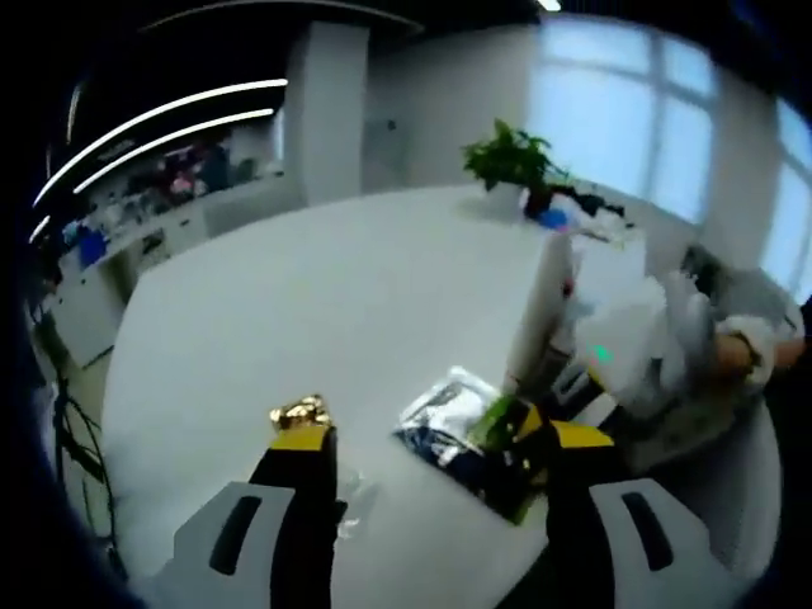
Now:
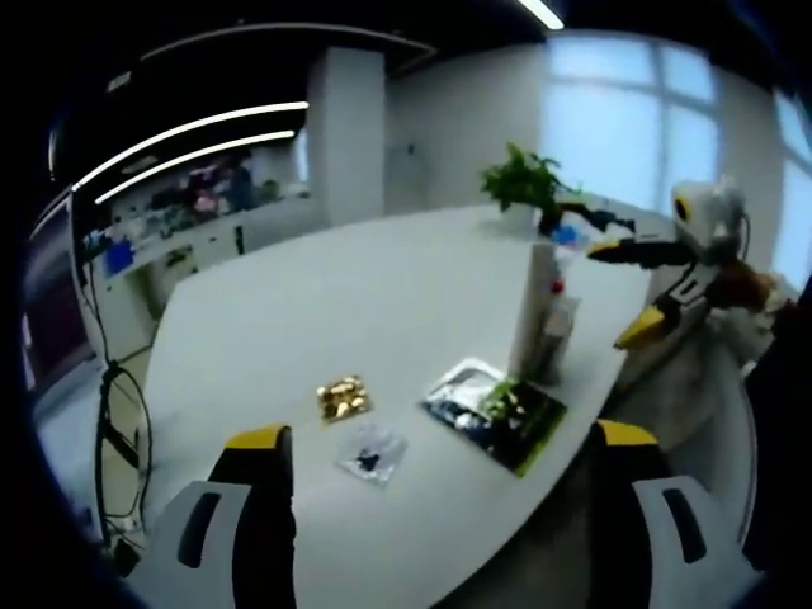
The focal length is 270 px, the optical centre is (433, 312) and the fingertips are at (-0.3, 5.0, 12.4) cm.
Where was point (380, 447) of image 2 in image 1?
[347, 491]
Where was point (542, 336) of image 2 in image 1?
[547, 350]
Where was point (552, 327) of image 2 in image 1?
[560, 339]
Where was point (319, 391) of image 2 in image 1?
[273, 415]
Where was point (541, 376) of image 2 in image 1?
[539, 393]
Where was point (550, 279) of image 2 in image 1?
[557, 280]
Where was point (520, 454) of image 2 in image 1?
[517, 498]
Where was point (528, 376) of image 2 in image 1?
[526, 394]
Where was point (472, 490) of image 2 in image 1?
[458, 544]
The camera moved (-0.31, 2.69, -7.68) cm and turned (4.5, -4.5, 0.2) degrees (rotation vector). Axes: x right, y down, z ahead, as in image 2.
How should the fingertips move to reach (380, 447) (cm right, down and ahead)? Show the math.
Same point in image 1: (347, 491)
Lens distortion: too large to triangulate
Estimated depth: about 26.0 cm
Right of the camera: about -5.8 cm
Down from the camera: about 14.5 cm
From the fingertips = (right, down, depth) - fingertips = (-5.8, 14.5, 26.0) - (-0.3, 5.0, 12.4) = (-5.5, 9.5, 13.6) cm
Is that point where the fingertips would close? no
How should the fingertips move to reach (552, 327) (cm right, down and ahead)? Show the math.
Same point in image 1: (560, 339)
Lens distortion: small
Without the rotation = (560, 339) rotated by (-4.5, 4.5, -0.2) degrees = (589, 362)
Disparity in x = 589 - 552 = 37 px
Pixels from centre = 589 - 433 = 156 px
Depth = (focal length * move right - pixels from centre * move ahead) / disparity = (270 * (-0.31) - 156 * (-7.68)) / 37 = (-83.7 - (-1198.08)) / 37 = 1114.38 / 37 = 30.1 cm
Right of the camera: about 14.2 cm
Down from the camera: about 1.9 cm
From the fingertips = (right, down, depth) - fingertips = (14.2, 1.9, 30.1) - (-0.3, 5.0, 12.4) = (14.5, -3.1, 17.7) cm
Is that point where the fingertips would close? no
